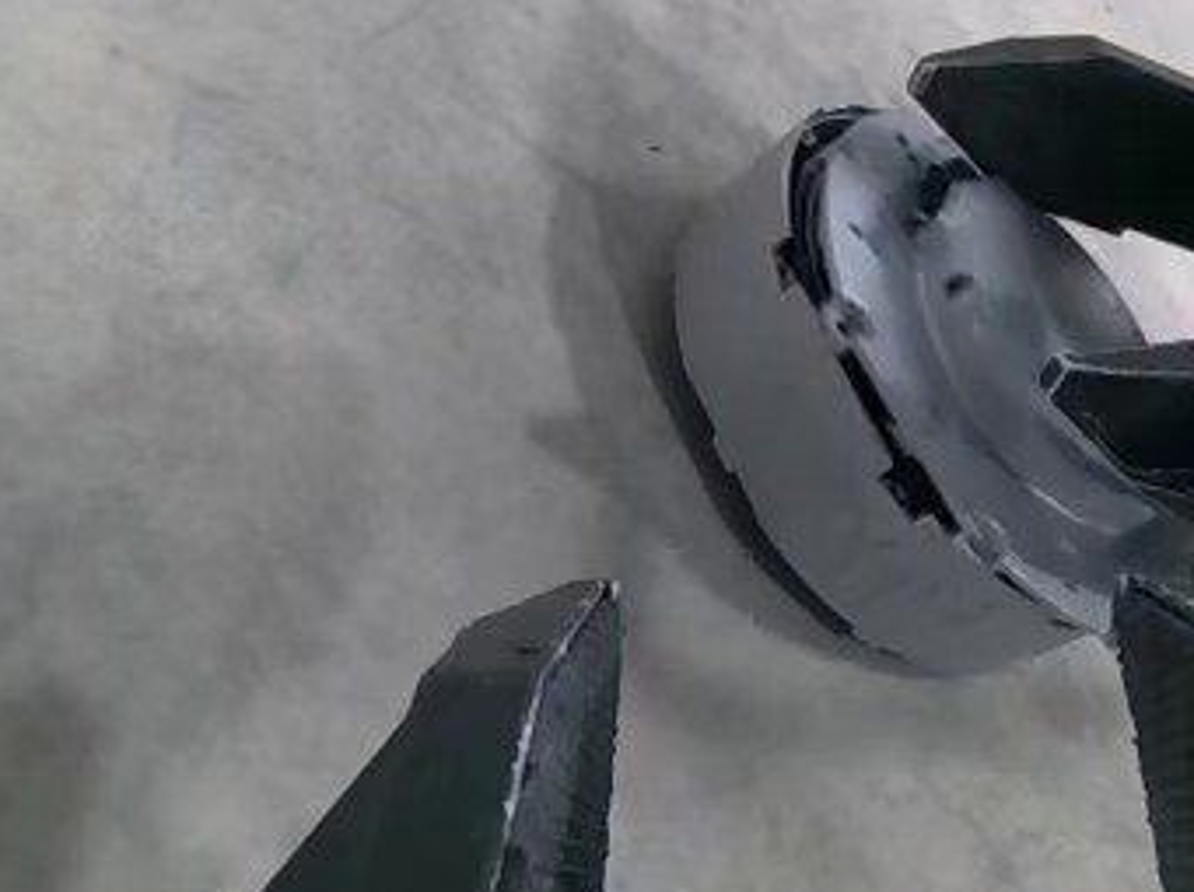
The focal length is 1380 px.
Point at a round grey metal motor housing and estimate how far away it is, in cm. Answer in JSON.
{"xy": [877, 306], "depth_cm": 18.4}
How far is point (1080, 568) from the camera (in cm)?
18.1
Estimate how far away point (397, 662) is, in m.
0.13
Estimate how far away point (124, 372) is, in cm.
12.6
